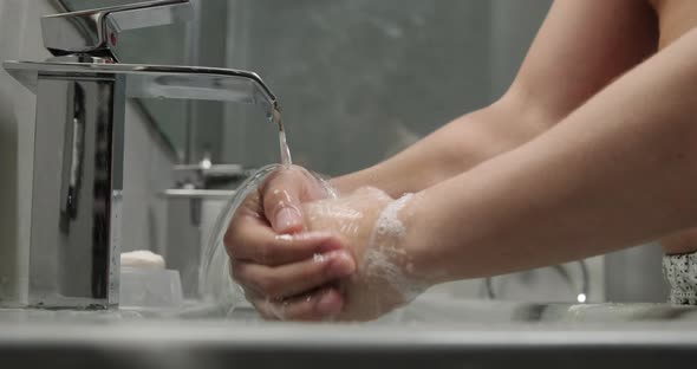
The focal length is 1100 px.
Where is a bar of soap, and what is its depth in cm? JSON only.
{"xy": [142, 259], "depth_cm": 84.9}
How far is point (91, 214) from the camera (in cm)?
67.2
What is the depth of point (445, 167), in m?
0.848
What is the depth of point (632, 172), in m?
0.555
